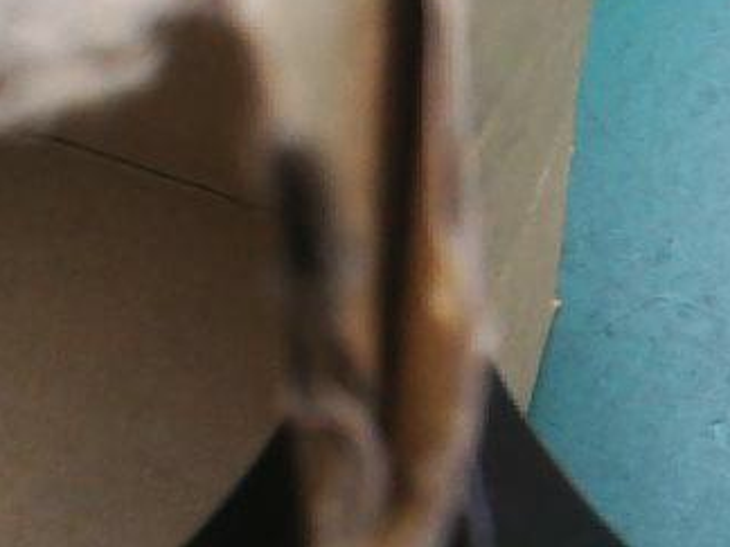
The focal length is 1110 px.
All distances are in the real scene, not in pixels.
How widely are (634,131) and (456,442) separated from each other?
0.167 m

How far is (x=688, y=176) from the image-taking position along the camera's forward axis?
243mm

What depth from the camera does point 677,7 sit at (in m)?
0.258

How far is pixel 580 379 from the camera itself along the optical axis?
234 millimetres

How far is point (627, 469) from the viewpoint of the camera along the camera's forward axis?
226 millimetres

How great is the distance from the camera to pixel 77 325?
24.9 centimetres

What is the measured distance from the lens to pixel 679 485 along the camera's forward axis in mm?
223

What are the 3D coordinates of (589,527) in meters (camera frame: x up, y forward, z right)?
(-0.019, 0.087, 0.017)

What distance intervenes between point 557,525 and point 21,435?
0.595ft

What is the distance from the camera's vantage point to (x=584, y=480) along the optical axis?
0.745 ft

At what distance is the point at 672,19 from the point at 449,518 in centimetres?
19.6

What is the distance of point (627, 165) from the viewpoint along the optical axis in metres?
0.247

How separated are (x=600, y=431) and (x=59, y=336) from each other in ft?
0.384

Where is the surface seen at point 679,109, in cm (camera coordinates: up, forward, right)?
(3.7, 24.9, 7.1)

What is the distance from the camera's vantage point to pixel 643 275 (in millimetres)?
238

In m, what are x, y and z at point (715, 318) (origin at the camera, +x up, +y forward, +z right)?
(-0.009, 0.232, 0.072)
